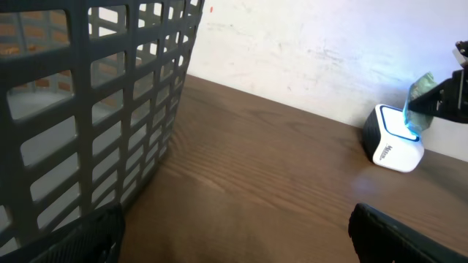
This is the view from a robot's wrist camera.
What would it take, sideways and vertically, for the arm to point at the grey basket at 95,54?
63 millimetres left, 57 millimetres up

Still short of the grey basket at 95,54 after the jaws advance 30 millimetres straight ahead?
yes

